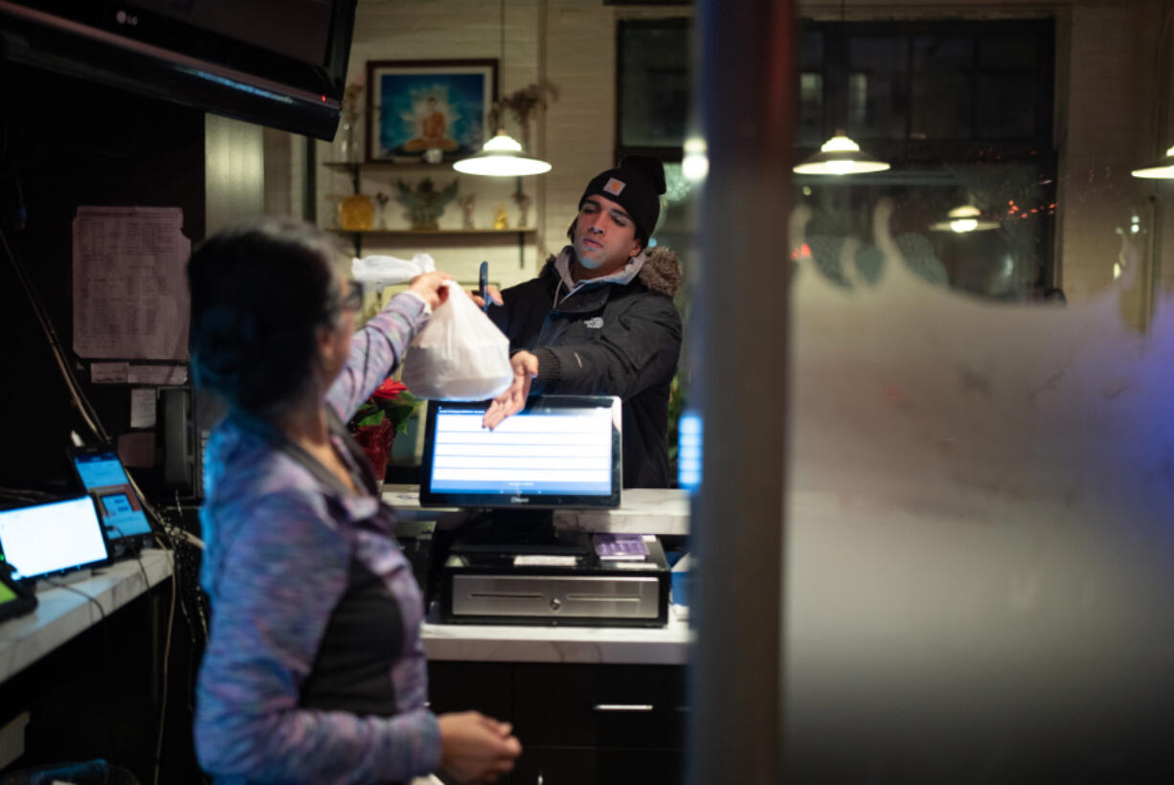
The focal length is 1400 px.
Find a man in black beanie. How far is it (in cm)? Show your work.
Pixel: (602, 316)
Opposite edges: (623, 159), (623, 484)
Size in pixels = 484 - 159 = 325 px
True size ≈ 77.9 cm
Distance from the camera = focal length × true size / size in pixels = 1400 × 77.9 / 325 = 335.6 cm
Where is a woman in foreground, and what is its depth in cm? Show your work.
Pixel: (310, 529)
Opposite edges: (263, 219), (343, 778)
Size in pixels = √((343 - 263)² + (778 - 219)²) = 565 px
True size ≈ 73.6 cm
Distance from the camera = focal length × true size / size in pixels = 1400 × 73.6 / 565 = 182.4 cm
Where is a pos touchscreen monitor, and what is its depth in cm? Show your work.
Pixel: (524, 454)
Opposite edges: (422, 461), (620, 447)
Size in pixels = √((620 - 422)² + (461 - 447)²) = 198 px
True size ≈ 39.3 cm
Distance from the camera = focal length × true size / size in pixels = 1400 × 39.3 / 198 = 277.9 cm
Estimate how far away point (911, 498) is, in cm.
211.7
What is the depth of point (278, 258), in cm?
181.5
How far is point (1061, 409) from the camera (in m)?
2.123
